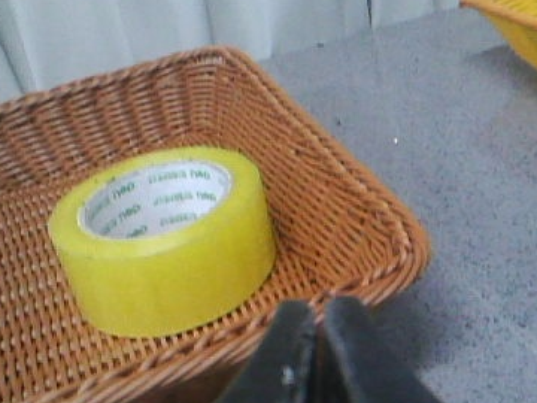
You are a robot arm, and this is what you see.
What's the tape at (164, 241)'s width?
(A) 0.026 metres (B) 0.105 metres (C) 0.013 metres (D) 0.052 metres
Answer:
(B) 0.105 metres
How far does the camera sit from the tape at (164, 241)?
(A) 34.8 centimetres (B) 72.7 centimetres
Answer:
(A) 34.8 centimetres
